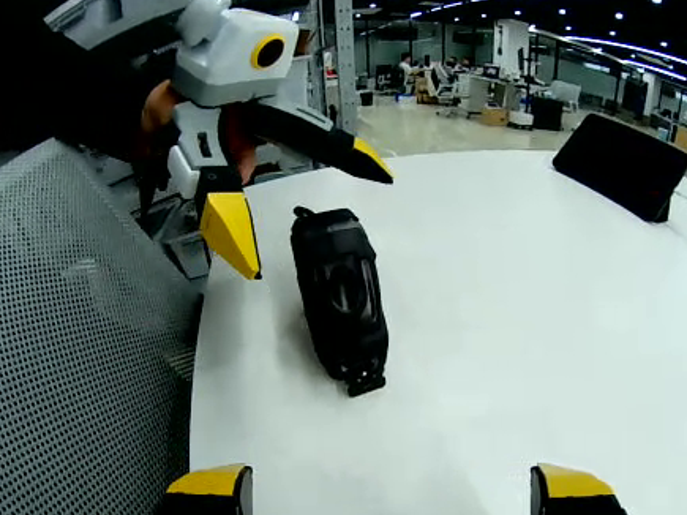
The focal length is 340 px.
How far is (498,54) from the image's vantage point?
15.189 ft

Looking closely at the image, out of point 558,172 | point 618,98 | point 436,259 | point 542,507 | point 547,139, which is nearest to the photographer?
point 542,507

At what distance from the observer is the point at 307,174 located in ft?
1.753

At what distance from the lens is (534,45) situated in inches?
167.46

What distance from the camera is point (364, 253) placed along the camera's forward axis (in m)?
0.184

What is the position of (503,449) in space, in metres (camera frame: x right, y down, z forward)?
(0.084, 0.100, 0.142)

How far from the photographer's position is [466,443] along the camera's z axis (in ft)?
0.493

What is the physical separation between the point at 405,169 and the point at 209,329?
0.380 meters

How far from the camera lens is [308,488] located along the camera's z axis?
14.1 cm

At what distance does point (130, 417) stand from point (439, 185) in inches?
17.05

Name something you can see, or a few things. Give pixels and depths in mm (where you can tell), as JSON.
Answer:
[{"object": "tape measure", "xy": [340, 296], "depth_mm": 179}, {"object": "mesh chair", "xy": [21, 383]}]

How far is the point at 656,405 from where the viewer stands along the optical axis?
13.4 centimetres

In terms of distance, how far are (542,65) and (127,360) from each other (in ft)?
21.061

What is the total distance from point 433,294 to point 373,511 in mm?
169

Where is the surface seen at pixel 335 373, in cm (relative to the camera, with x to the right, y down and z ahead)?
(-0.6, 6.9, 19.3)

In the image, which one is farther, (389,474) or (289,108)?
(289,108)

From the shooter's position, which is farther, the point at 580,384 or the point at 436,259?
the point at 436,259

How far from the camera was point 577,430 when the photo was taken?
0.139 metres
